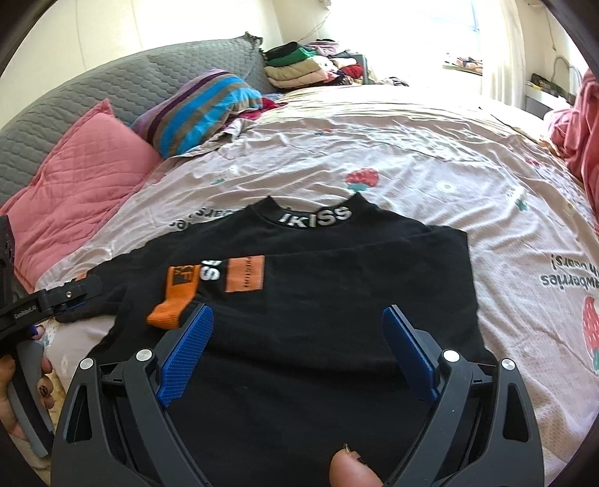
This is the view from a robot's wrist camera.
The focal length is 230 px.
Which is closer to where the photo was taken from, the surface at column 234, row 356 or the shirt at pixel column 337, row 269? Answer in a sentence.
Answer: That would be the surface at column 234, row 356.
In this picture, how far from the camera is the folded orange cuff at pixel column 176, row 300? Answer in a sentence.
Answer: I'd say 22.6 centimeters.
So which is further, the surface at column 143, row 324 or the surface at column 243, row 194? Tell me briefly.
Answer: The surface at column 243, row 194, by depth.
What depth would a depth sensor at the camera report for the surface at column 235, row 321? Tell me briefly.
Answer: 19.2 centimeters or so.
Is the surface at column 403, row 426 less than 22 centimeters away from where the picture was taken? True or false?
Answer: True
